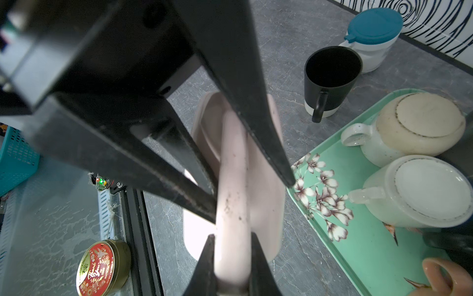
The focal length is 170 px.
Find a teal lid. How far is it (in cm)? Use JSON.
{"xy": [377, 25], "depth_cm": 31.0}
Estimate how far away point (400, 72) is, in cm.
34.7
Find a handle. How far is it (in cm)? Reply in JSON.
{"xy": [319, 108], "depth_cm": 28.3}
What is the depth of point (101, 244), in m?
0.34
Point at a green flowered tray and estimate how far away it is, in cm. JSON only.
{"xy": [378, 253], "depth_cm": 25.1}
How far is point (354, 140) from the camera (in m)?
0.29
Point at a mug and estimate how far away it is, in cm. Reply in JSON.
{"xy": [334, 65], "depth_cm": 31.8}
